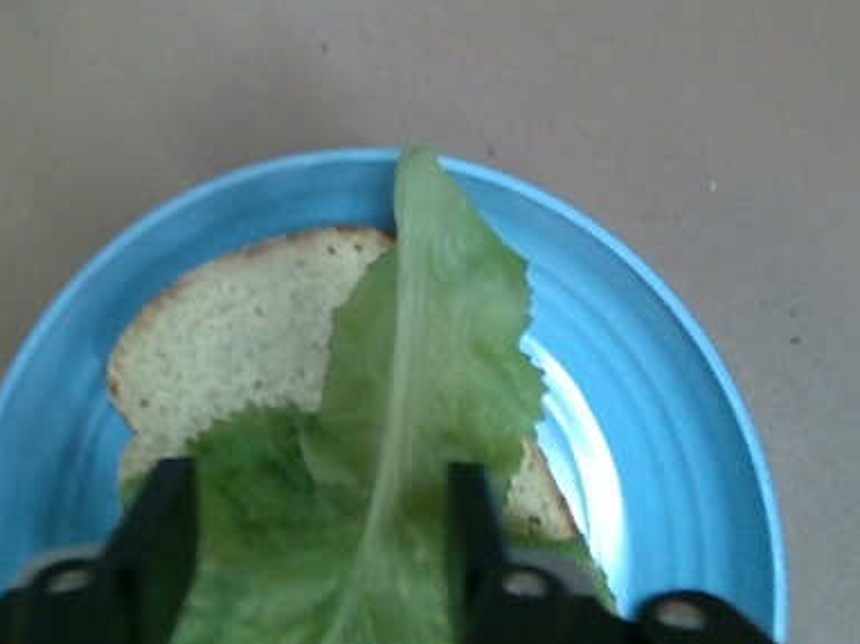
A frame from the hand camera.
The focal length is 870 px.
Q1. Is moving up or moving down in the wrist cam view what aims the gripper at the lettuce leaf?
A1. down

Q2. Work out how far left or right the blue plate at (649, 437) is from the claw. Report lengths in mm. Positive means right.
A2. 79

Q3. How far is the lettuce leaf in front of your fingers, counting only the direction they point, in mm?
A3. 26

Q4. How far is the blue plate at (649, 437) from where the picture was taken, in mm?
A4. 218

